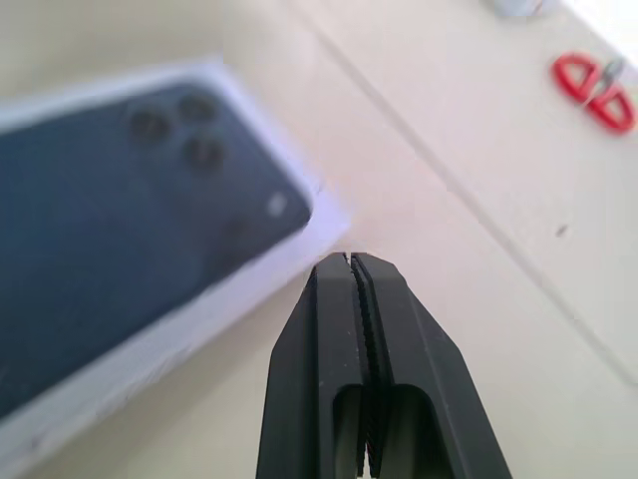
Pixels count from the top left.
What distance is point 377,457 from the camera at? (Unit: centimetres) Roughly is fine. Around 6 centimetres.
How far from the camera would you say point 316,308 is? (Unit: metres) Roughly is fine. Around 0.07 metres.
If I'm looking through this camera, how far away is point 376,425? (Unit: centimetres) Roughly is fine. Around 6 centimetres.
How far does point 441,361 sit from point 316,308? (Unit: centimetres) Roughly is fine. Around 2 centimetres.
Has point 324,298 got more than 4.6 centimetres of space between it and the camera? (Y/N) Y.
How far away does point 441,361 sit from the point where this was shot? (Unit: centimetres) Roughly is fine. Around 6 centimetres.
